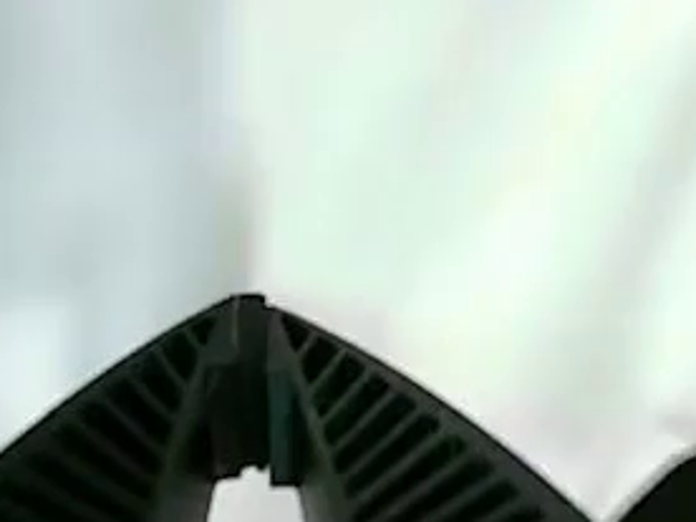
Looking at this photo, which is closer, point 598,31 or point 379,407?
point 379,407

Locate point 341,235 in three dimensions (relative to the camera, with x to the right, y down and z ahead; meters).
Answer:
(-0.001, -0.004, 0.171)

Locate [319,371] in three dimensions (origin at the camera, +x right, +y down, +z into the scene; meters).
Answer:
(-0.003, 0.012, 0.125)

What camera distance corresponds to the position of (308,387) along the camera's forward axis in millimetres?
119

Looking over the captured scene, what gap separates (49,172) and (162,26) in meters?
0.027

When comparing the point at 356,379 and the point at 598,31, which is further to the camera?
the point at 598,31

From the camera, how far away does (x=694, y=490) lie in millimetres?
218

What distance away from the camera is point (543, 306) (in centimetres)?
18.4

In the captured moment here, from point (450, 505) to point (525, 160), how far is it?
0.085m

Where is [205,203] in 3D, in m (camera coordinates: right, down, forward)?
(-0.021, -0.008, 0.166)

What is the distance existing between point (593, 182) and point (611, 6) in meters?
0.028

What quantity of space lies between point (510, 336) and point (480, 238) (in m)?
0.018

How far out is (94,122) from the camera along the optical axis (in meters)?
0.161

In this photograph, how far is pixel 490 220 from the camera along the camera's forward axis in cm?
17.6

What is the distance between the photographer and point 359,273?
174mm

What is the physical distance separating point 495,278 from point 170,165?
2.11 inches

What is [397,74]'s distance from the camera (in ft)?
0.541

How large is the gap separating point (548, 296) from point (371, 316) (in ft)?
0.096

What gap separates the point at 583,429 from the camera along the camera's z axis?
7.67 inches

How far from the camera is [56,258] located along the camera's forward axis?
0.556ft
